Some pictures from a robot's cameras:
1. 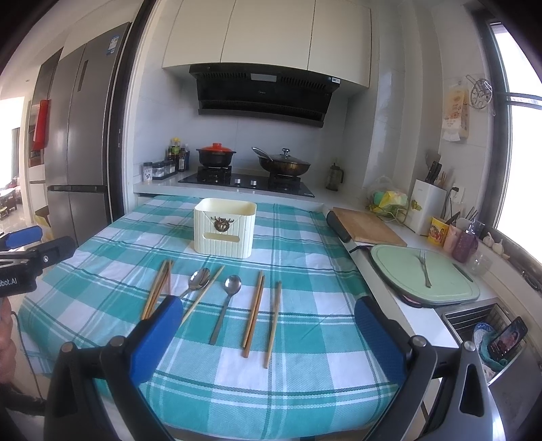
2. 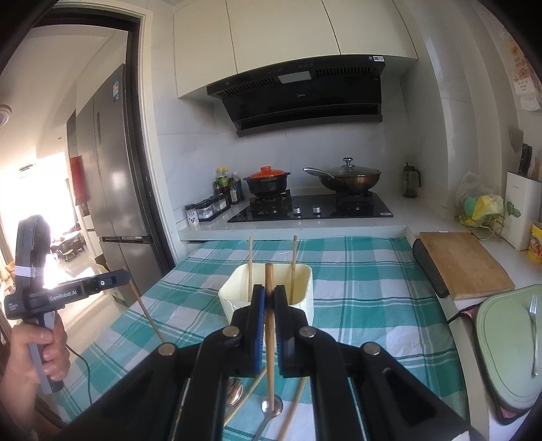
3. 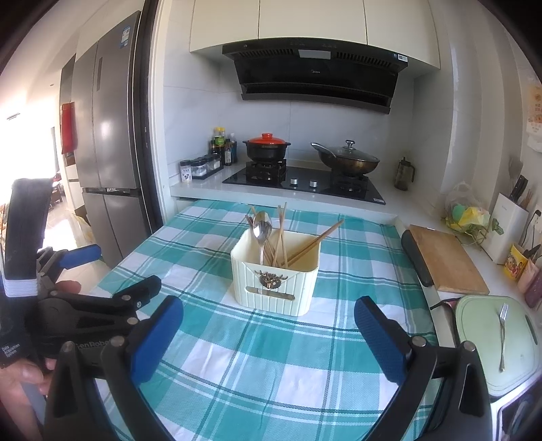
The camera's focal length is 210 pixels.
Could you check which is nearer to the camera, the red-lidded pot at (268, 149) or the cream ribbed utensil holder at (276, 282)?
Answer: The cream ribbed utensil holder, I think.
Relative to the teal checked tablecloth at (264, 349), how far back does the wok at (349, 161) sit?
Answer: Depth difference is 49.0 cm.
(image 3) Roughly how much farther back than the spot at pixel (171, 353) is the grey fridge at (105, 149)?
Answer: Depth difference is 54.1 cm.
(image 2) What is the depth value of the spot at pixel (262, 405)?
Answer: It's 25.1 cm away.
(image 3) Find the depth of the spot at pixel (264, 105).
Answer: Roughly 113.9 cm.
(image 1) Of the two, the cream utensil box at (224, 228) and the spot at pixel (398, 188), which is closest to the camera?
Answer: Going with the cream utensil box at (224, 228).
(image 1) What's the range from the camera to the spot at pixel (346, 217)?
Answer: The camera is 76.4 cm from the spot at pixel (346, 217).
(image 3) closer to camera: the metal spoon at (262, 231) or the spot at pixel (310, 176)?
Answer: I'd say the metal spoon at (262, 231).
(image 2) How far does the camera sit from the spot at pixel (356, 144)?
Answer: 107.9 cm.
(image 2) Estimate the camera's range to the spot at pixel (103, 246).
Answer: It's 131.7 cm away.
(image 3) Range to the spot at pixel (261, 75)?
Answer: Roughly 90.9 cm.
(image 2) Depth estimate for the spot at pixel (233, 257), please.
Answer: Roughly 76.6 cm from the viewpoint.
